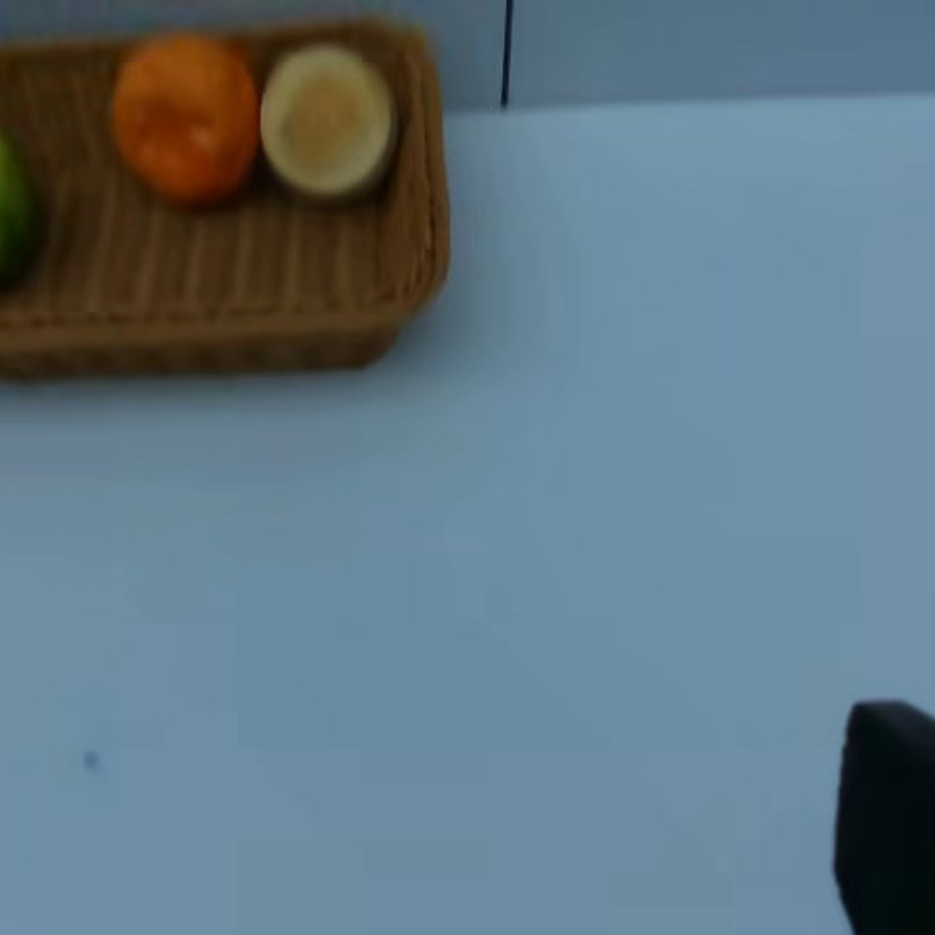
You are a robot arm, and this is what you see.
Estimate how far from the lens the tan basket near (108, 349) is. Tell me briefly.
Approximately 525 mm.
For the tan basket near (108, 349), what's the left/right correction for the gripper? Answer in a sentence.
My estimate is 116 mm left.
